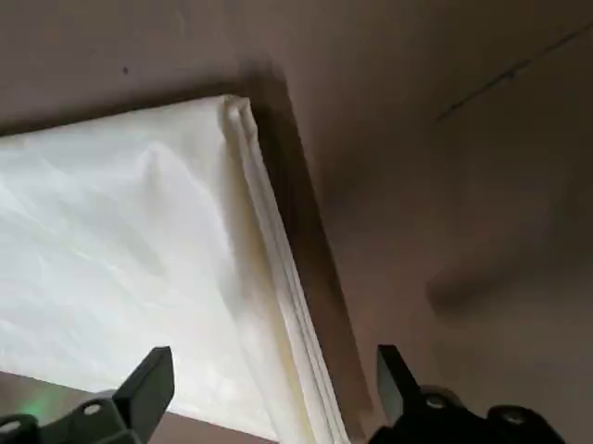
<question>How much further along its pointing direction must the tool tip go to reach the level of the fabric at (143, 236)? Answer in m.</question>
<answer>0.024 metres</answer>
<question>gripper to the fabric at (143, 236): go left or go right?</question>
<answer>left</answer>
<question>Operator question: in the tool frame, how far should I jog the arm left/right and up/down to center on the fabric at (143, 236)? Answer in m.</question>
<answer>0.067 metres left, 0.046 metres up</answer>
